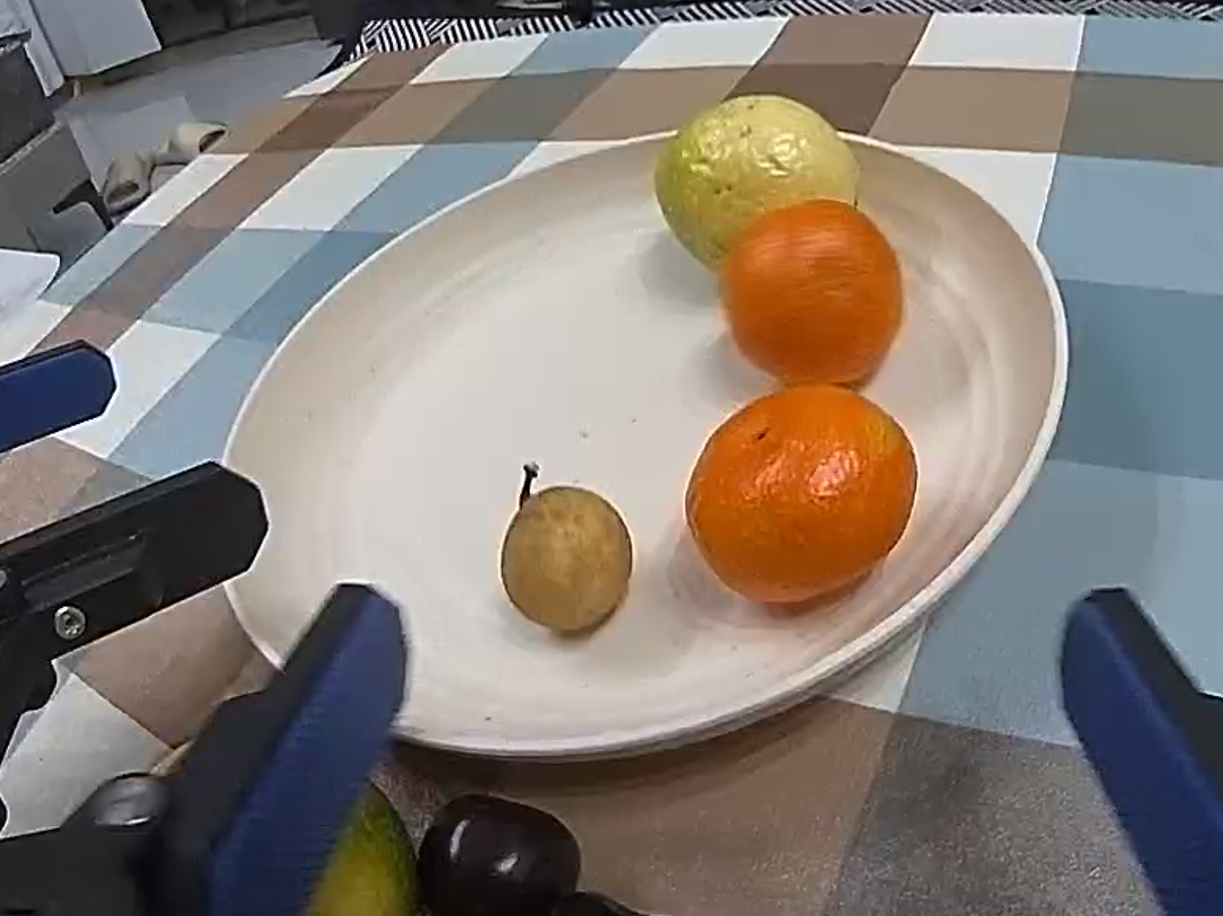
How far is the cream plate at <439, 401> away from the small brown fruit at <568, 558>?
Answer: roughly 9.1 cm
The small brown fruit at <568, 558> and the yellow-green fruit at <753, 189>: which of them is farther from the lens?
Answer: the yellow-green fruit
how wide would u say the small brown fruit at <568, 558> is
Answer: roughly 2.5 cm
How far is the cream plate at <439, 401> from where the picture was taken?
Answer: roughly 24.7 cm
